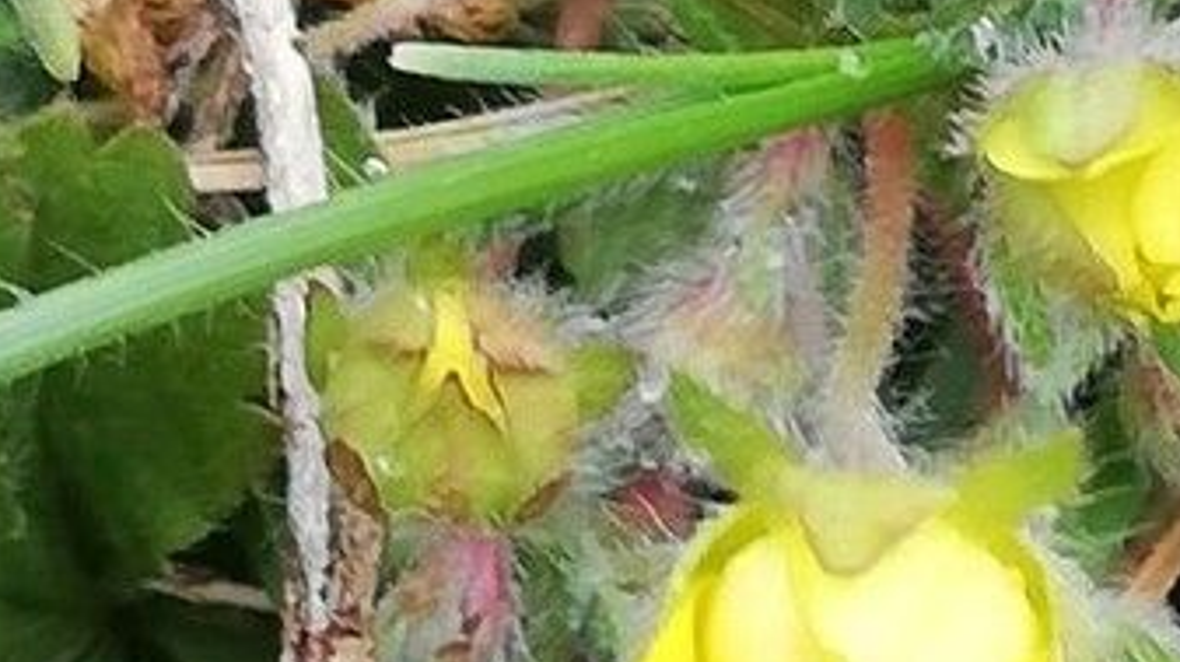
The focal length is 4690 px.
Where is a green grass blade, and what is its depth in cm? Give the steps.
Location: (635, 64)
Edge pixels: (397, 71), (915, 43)
Size in pixels = √((915 − 397)² + (71 − 43)²) = 519 px
Actual size ≈ 1.4 cm
Depth = focal length × actual size / size in pixels = 4690 × 1.4 / 519 = 12.7 cm
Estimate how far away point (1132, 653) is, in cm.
13.3
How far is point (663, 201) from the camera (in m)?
0.15
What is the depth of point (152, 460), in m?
0.15
